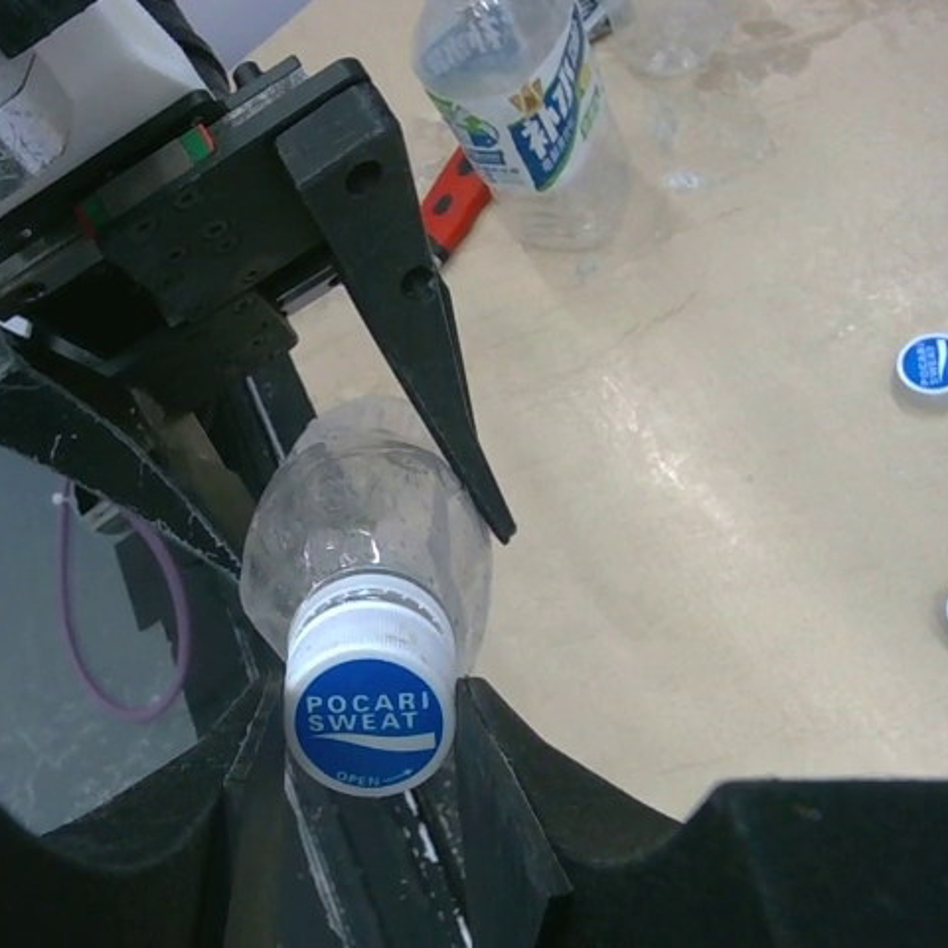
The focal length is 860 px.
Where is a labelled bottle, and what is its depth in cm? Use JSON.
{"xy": [502, 50], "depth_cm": 35.4}
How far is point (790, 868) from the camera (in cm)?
3.2
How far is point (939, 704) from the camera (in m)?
0.352
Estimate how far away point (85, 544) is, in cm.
58.8
